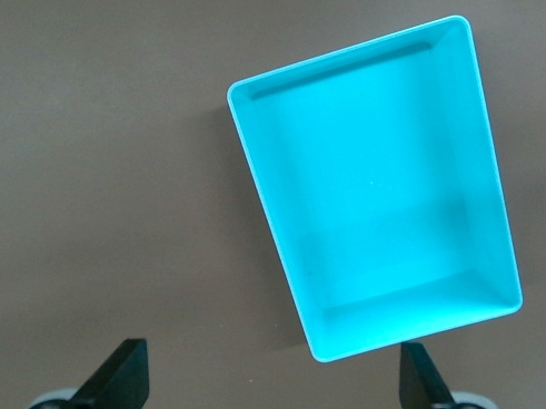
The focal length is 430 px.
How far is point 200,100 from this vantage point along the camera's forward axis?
0.525 m

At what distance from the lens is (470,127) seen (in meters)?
0.439

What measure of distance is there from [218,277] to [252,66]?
27.3 centimetres

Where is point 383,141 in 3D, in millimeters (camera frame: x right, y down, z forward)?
(135, -77, 516)

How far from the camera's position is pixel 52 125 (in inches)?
21.49

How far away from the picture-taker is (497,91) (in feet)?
1.622

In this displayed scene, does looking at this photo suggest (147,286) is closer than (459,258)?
No

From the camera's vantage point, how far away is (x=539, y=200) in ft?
1.707

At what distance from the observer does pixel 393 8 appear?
482 mm

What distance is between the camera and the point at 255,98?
0.511 meters

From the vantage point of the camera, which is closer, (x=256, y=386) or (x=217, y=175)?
(x=217, y=175)

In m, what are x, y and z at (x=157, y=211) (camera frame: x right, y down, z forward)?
(-0.146, 0.009, 0.562)

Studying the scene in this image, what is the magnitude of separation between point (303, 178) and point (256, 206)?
0.069 metres

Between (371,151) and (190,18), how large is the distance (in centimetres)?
26.6

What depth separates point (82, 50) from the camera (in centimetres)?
52.2

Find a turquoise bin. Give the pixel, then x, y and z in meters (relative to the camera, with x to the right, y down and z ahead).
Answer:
[383,206], at (0.139, 0.002, 0.535)

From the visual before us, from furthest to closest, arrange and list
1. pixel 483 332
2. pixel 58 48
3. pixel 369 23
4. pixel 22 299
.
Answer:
pixel 22 299, pixel 483 332, pixel 58 48, pixel 369 23

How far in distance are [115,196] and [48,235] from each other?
0.106 metres
